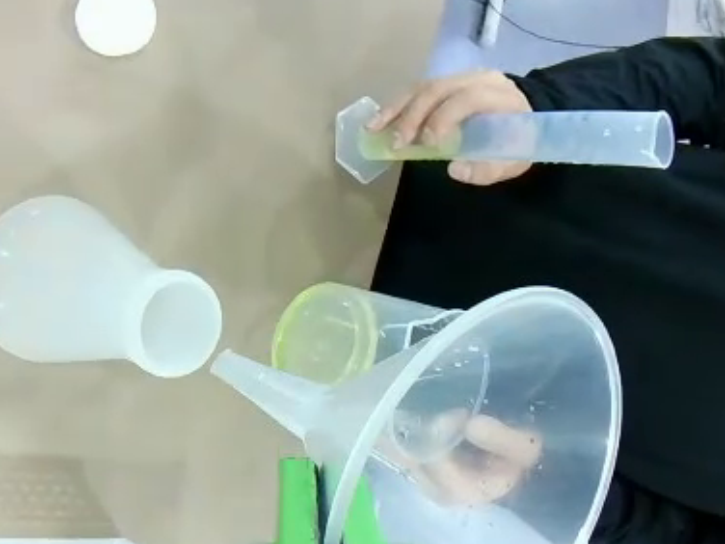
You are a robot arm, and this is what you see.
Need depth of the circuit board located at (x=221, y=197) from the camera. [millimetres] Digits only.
Not in the image.
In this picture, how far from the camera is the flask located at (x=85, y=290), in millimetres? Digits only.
314
